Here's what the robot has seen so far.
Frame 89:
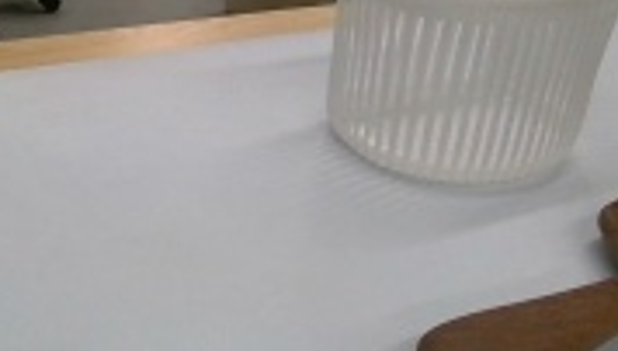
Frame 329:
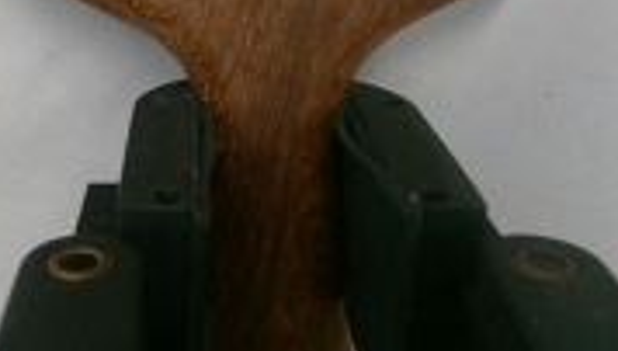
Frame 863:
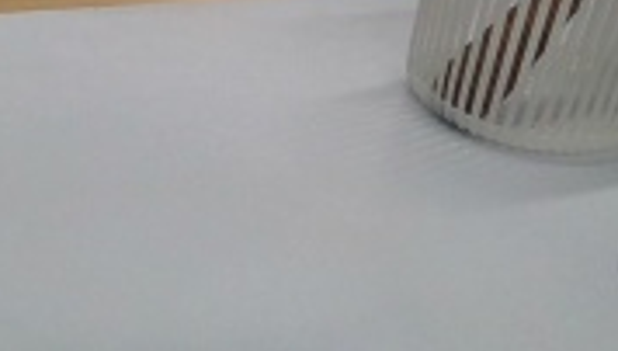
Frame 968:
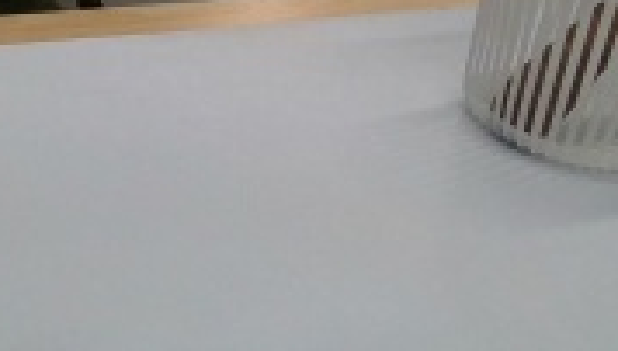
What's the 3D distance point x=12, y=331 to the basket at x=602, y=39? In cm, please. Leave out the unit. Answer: 25.4
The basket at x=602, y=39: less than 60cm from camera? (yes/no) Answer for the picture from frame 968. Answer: yes
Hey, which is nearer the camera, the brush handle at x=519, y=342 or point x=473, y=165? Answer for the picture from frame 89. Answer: brush handle at x=519, y=342
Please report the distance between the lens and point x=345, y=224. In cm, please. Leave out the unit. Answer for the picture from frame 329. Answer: 8.7
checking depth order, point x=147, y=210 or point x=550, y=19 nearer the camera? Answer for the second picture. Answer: point x=147, y=210
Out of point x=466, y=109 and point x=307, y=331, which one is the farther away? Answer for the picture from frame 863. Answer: point x=466, y=109
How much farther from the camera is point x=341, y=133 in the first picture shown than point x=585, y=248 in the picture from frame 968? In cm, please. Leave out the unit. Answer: 6.2
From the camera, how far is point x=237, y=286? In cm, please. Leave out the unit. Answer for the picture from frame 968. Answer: 26.8
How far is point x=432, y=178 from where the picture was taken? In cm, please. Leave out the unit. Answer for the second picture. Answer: 7.5
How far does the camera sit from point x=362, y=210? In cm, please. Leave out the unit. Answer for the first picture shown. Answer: 33.4
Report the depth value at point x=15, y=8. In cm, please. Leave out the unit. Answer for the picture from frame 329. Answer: 10.2
